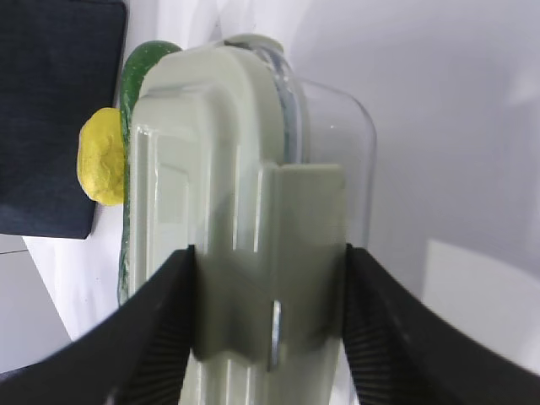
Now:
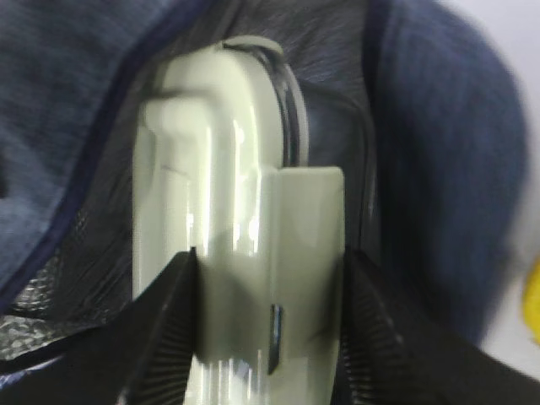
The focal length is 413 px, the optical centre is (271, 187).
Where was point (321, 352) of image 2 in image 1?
moved
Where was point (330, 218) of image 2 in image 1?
moved
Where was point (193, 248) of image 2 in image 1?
moved
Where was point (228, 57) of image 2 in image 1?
moved
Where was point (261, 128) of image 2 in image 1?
moved
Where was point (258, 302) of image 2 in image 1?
moved
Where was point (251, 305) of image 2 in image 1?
moved
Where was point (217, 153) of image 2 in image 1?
moved
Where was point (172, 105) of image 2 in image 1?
moved
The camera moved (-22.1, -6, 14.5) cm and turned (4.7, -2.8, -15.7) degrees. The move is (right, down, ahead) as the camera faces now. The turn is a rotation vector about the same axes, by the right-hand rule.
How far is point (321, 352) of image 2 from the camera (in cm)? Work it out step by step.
Match in image 1: it moved, so can't triangulate
Depth by eye ≈ 10.4 cm
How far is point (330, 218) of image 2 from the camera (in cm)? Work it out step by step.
Match in image 1: it moved, so can't triangulate
Depth by eye ≈ 9.9 cm
